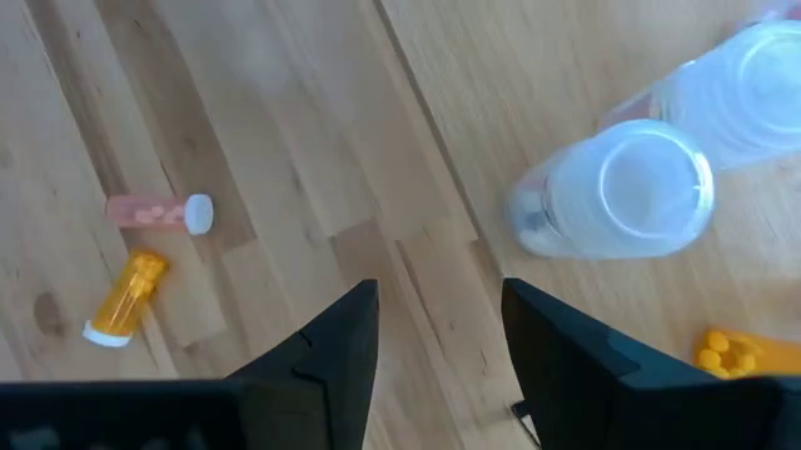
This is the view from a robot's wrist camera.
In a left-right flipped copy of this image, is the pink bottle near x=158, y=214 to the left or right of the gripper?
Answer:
Right.
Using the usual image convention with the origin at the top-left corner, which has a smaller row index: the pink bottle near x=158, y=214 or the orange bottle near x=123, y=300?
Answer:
The pink bottle.
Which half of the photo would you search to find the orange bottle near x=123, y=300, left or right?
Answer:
Left.
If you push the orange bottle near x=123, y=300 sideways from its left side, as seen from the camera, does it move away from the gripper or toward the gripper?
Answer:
Toward the gripper.
